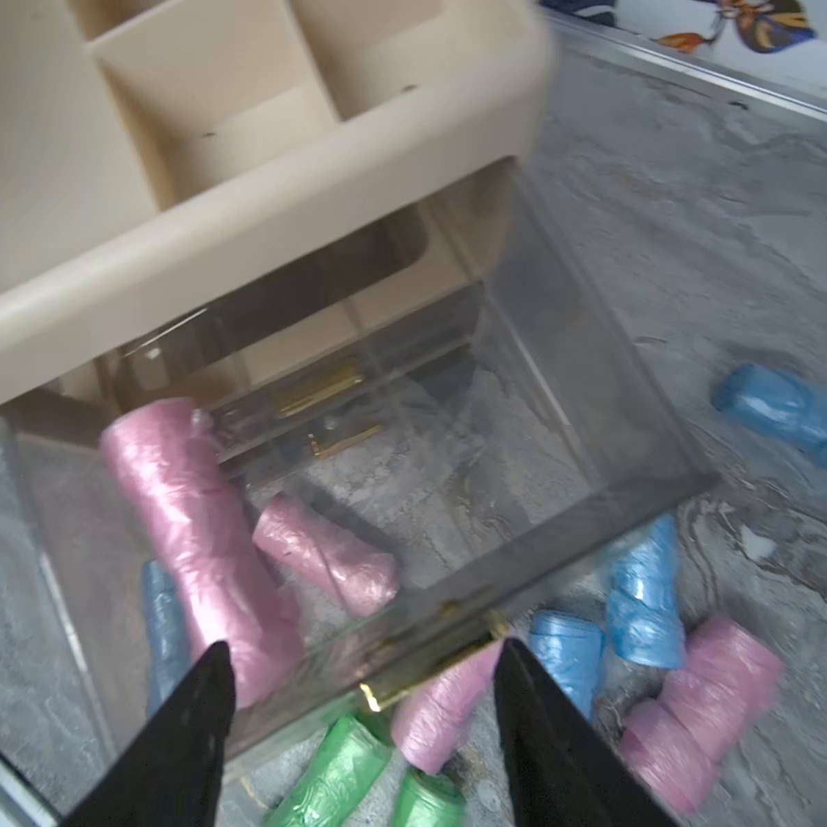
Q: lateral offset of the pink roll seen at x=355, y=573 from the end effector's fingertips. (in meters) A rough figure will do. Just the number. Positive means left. 0.01
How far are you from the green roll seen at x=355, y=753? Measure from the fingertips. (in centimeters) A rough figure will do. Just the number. 24
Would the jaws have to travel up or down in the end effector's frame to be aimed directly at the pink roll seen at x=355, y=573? down
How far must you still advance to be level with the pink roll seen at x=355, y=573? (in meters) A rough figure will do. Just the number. 0.16
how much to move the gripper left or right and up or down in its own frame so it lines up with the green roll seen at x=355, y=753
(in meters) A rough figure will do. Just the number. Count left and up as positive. 0.01, -0.21
